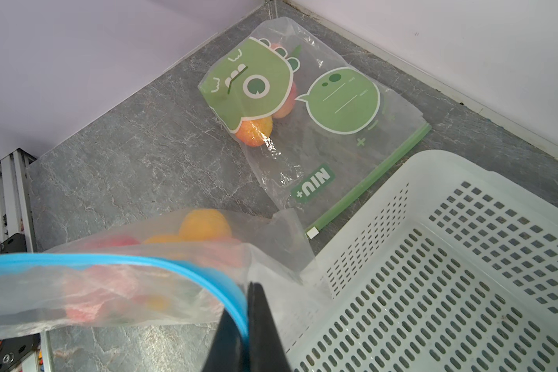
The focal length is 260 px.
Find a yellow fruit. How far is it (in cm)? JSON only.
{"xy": [255, 130], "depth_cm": 42.8}
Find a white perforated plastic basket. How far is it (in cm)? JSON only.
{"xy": [474, 280], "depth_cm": 30.7}
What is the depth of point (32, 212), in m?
0.508
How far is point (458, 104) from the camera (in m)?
0.429
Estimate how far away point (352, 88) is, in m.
0.405
